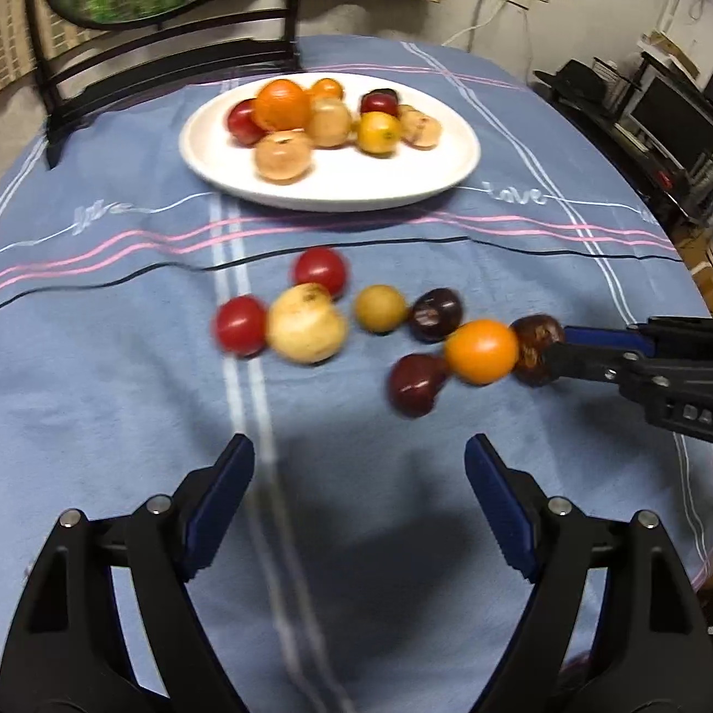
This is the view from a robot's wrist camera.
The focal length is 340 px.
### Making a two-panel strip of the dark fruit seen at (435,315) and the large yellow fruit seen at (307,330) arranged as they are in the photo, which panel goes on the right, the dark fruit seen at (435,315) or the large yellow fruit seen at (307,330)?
the dark fruit

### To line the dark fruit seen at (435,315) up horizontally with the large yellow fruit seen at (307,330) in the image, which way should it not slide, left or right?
right

